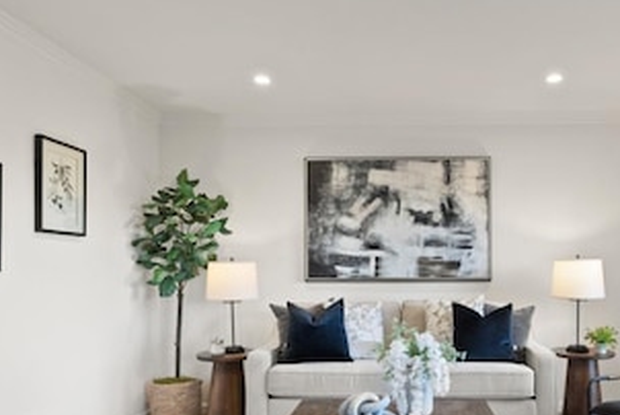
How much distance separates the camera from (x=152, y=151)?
532cm

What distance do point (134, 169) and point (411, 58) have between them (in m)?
2.46

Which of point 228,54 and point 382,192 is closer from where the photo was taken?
point 228,54

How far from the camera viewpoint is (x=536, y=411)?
3682 mm

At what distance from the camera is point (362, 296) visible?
499cm

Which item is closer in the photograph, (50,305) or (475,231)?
(50,305)

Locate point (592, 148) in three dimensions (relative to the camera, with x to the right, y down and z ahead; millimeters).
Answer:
(2493, -520, 4779)

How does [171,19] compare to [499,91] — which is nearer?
[171,19]

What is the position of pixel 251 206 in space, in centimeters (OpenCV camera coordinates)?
(-48, 1, 528)

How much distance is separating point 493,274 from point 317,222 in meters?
1.62

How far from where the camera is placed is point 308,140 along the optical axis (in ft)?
17.2

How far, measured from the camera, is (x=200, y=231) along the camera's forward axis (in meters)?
4.96

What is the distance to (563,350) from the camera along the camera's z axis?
4.14 metres

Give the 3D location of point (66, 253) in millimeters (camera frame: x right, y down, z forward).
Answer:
(-1526, 326, 4025)

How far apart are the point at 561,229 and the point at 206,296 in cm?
312

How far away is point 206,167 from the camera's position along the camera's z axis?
538 centimetres

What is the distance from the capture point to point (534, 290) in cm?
474

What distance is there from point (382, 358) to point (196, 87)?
2.72 metres

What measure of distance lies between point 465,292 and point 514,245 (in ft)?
1.98

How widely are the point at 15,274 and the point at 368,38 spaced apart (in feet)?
7.94

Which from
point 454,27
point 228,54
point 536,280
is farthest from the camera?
point 536,280

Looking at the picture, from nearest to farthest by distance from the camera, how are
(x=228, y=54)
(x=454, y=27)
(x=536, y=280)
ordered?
(x=454, y=27)
(x=228, y=54)
(x=536, y=280)

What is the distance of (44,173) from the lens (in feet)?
12.5
